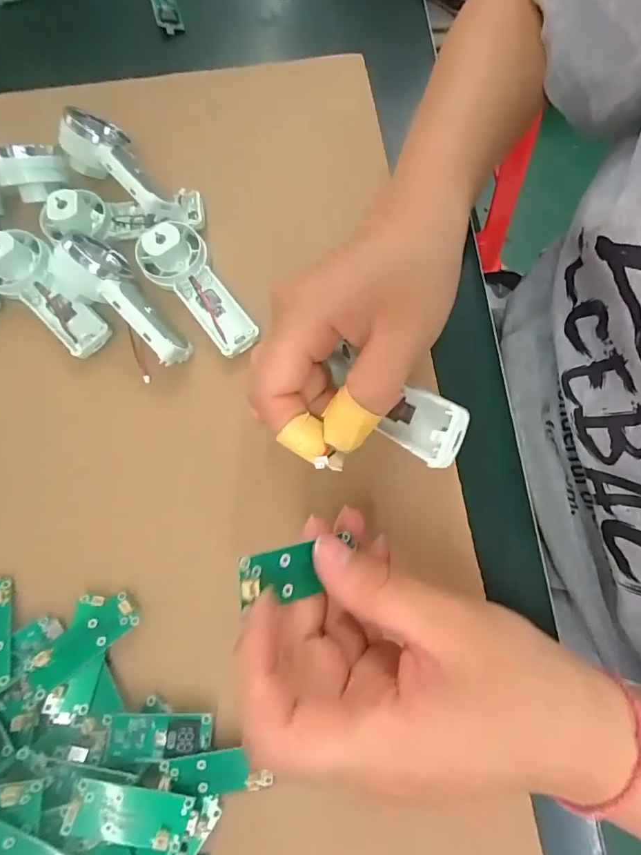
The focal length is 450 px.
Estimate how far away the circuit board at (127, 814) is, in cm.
18.9
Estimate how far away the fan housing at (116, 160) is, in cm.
28.3
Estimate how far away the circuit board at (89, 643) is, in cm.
21.3
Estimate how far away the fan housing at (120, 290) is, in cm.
25.6
